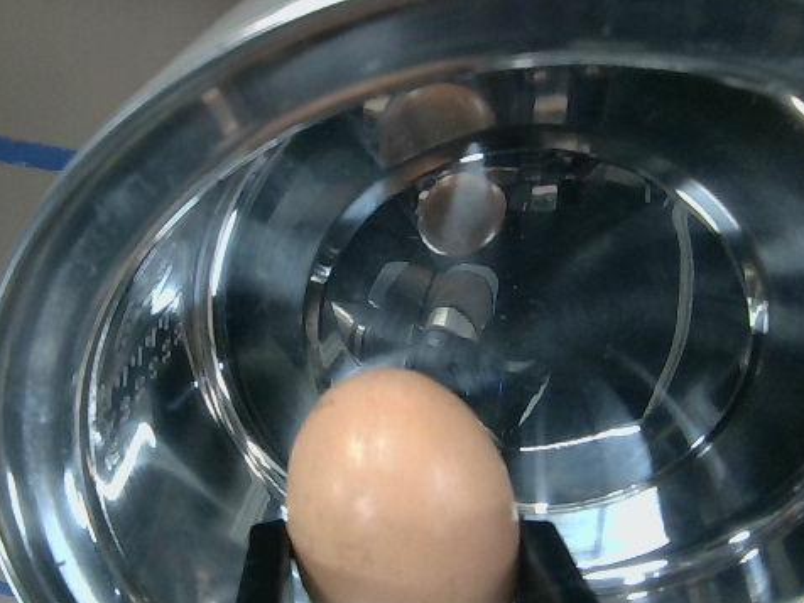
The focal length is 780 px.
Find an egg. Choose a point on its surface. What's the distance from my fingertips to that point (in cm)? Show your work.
Where the fingertips would meet: pixel (401, 567), depth ~ 16.0 cm
Egg: pixel (401, 504), depth ~ 13.9 cm
Ahead = object depth - fingertip depth = 13.9 - 16.0 = -2.1 cm
Right of the fingertips ~ -0.2 cm
Down from the fingertips ~ -1.9 cm
Total distance = sqrt(ahead**2 + right**2 + down**2) = sqrt((-2.1)**2 + (-0.2)**2 + (-1.9)**2) = 2.8 cm
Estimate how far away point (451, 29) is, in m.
0.119
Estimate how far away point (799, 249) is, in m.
0.212
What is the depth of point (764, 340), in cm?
23.4
